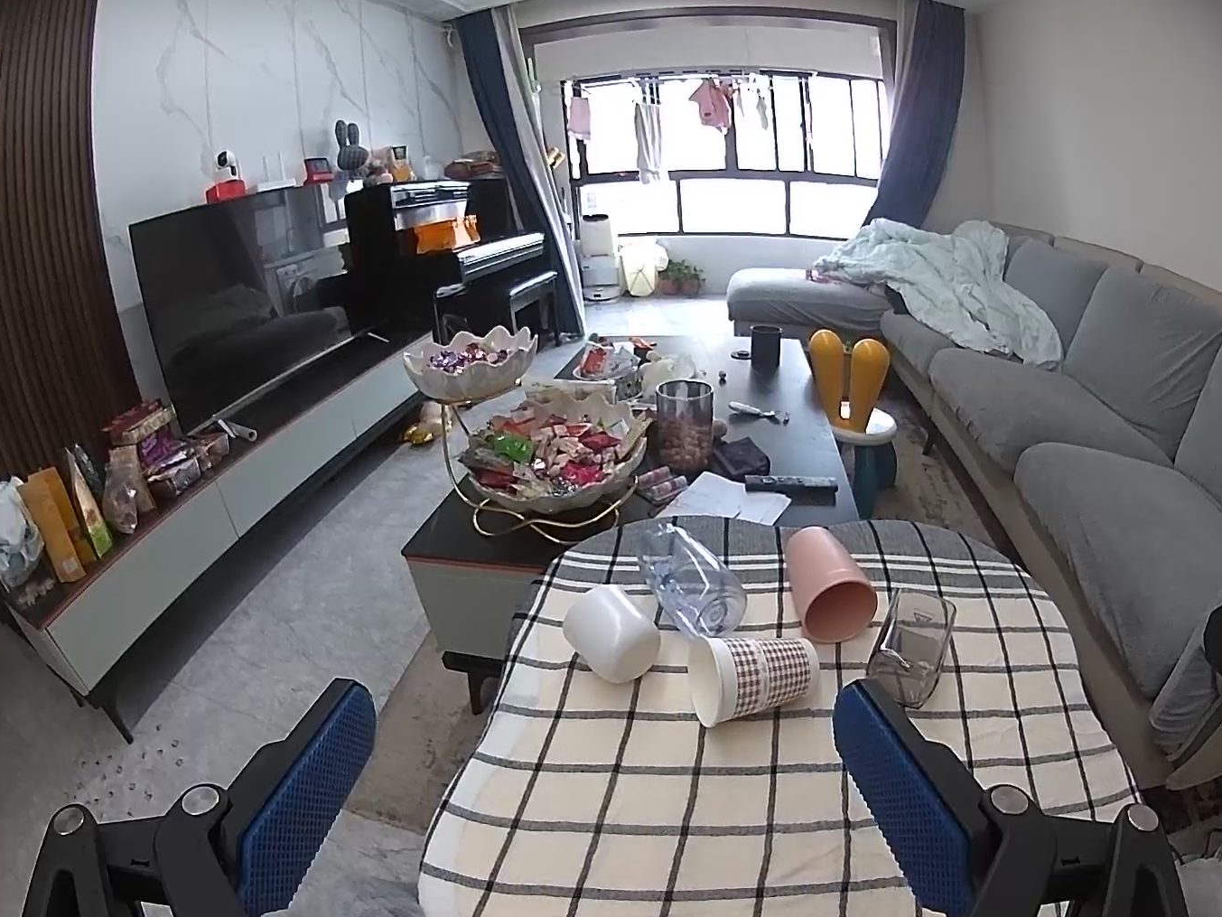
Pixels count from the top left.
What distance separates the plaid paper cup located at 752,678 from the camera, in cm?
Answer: 40.0 centimeters
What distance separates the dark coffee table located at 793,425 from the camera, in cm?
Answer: 111.5 centimeters
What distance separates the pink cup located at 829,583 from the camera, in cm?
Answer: 45.4 centimeters
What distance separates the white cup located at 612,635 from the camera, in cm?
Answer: 44.8 centimeters
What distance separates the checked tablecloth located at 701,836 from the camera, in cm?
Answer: 34.7 centimeters
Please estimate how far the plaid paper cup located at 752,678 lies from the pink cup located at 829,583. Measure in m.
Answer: 0.120 meters
